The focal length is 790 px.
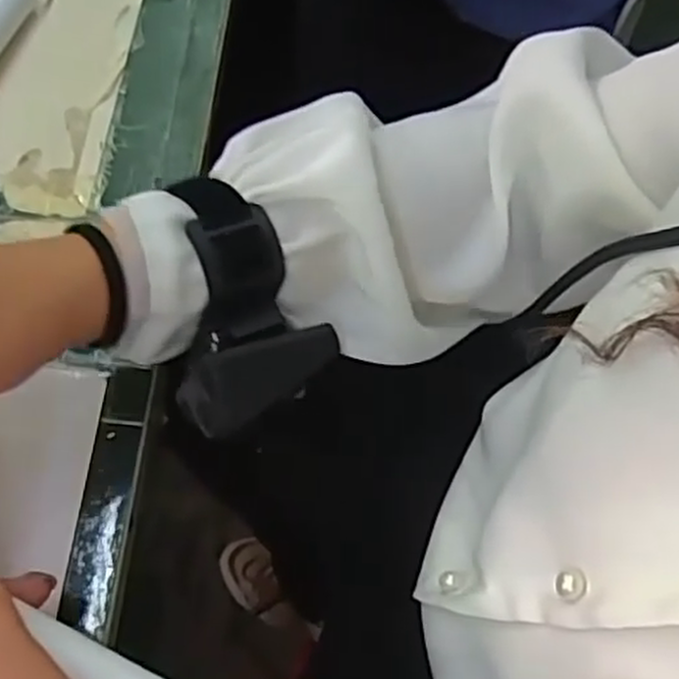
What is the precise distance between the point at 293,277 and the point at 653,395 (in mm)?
144

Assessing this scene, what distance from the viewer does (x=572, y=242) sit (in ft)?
1.144

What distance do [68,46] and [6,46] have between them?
0.035 metres

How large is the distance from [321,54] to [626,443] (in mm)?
426

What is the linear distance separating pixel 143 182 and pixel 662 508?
0.957 ft

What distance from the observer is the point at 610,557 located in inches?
9.50

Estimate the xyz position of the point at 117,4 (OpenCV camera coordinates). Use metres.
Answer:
(-0.136, -0.201, 0.464)

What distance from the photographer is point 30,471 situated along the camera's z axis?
13.57 inches

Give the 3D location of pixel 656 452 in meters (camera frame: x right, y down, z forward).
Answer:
(0.089, 0.033, 0.238)

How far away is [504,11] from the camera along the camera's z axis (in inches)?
23.90

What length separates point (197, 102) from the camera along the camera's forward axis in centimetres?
43.2

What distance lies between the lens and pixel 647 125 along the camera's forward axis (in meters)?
0.299

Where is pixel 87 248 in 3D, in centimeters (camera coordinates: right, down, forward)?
(-9.4, -3.3, 28.1)

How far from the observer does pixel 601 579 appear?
0.792ft

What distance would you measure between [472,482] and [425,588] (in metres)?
0.051

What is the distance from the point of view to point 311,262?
1.058 ft

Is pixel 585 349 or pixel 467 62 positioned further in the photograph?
pixel 467 62

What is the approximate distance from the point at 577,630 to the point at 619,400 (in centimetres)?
7.1

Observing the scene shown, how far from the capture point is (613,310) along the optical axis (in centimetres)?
25.1
